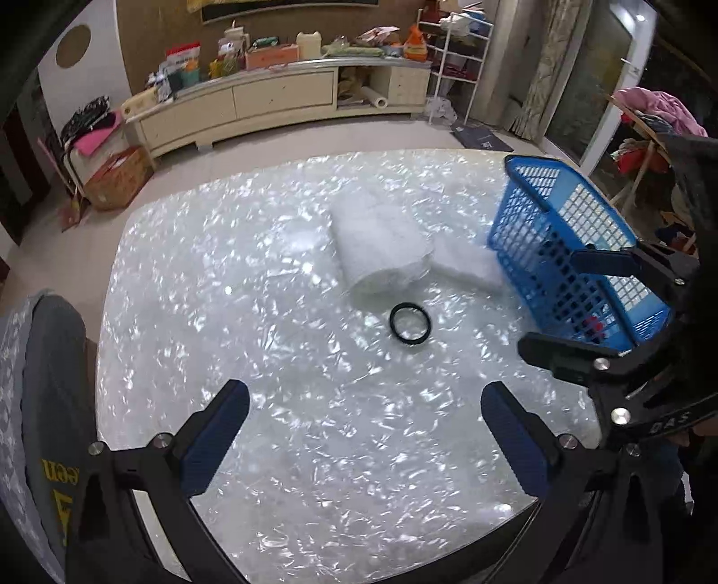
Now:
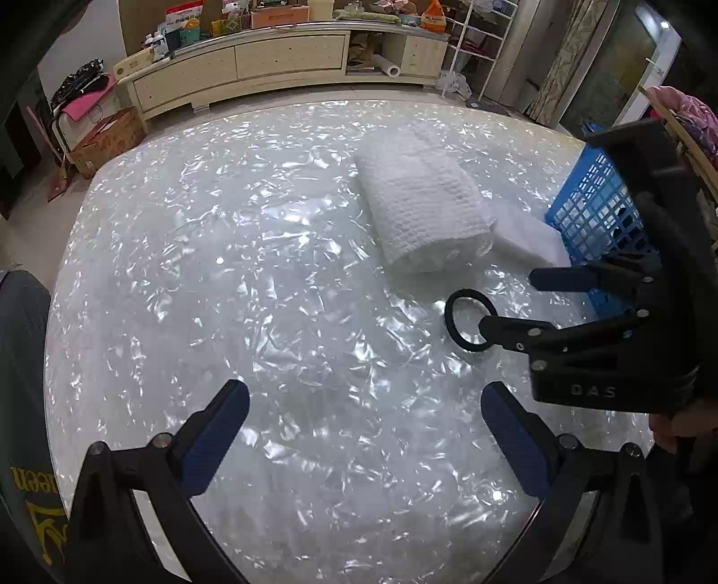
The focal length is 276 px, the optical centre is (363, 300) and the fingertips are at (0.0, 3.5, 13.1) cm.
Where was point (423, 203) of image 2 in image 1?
[372, 244]
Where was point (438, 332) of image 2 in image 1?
[386, 332]
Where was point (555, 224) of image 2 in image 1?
[494, 246]
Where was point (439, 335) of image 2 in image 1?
[386, 334]
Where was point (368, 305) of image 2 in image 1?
[337, 316]
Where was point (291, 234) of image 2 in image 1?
[287, 271]
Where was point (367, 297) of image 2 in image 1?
[337, 311]
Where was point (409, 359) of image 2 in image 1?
[363, 350]
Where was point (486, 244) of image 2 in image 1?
[422, 269]
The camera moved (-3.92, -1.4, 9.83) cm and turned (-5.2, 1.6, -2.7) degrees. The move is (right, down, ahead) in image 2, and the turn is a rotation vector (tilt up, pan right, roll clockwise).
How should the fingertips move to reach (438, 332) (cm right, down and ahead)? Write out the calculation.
Match in image 1: (386, 332)
Lens distortion: small
Corrected for the turn = (386, 332) rotated by (5.2, -1.6, 2.7) degrees = (377, 308)
Disparity in x = 377 − 438 = -61 px
Pixels from centre = 377 − 363 = 14 px
Depth = (focal length × move right − pixels from centre × move ahead) ÷ disparity = (276 × (-3.92) − 14 × 9.83) ÷ (-61) = (-1081.92 − 137.62) ÷ (-61) = -1219.54 ÷ (-61) = 20.0 cm
Right of the camera ≈ 5.6 cm
Down from the camera ≈ 2.3 cm
From the fingertips = (right, down, depth) − fingertips = (5.6, 2.3, 20.0) − (0.0, 3.5, 13.1) = (5.6, -1.2, 6.9) cm
Between the fingers? no
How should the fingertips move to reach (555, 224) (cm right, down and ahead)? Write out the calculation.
Match in image 1: (494, 246)
Lens distortion: too large to triangulate
Depth by eye ≈ 24.1 cm
Right of the camera ≈ 21.2 cm
Down from the camera ≈ -8.4 cm
From the fingertips = (right, down, depth) − fingertips = (21.2, -8.4, 24.1) − (0.0, 3.5, 13.1) = (21.2, -11.9, 11.0) cm
Between the fingers? no
